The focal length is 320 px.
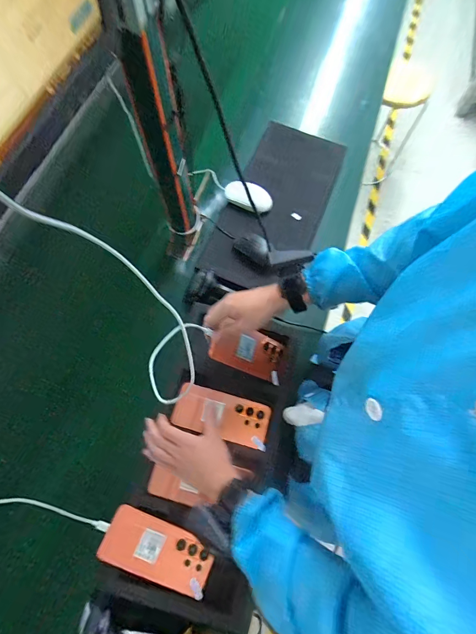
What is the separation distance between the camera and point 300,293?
46.4 centimetres

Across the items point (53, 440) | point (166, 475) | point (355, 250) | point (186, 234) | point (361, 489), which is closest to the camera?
point (361, 489)

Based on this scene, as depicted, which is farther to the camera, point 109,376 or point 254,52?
point 254,52

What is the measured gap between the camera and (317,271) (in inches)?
17.73

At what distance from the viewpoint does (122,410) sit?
549mm

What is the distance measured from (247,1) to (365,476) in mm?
1044

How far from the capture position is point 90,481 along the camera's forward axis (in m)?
0.503

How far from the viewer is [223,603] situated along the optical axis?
1.605ft

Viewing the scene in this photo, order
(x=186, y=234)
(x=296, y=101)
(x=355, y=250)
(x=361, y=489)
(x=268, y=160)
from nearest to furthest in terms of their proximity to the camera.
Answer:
(x=361, y=489), (x=355, y=250), (x=186, y=234), (x=268, y=160), (x=296, y=101)

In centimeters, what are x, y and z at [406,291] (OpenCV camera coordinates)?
(17.4, -2.6, 32.8)

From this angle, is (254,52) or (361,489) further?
(254,52)

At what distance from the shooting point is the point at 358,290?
0.437 meters

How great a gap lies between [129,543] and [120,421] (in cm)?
18.1

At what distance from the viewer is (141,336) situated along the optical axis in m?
0.556

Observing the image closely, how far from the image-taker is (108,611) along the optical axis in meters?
0.472

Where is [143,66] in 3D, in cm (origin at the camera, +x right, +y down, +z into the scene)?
(-11.4, -30.3, 38.4)

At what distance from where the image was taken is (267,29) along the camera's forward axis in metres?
0.882

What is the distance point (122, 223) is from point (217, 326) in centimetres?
31.3

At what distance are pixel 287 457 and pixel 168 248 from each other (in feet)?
1.612

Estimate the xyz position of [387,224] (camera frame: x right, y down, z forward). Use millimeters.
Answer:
(863, -532, 1828)

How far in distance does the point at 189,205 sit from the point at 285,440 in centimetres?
49.4

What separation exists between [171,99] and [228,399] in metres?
0.492
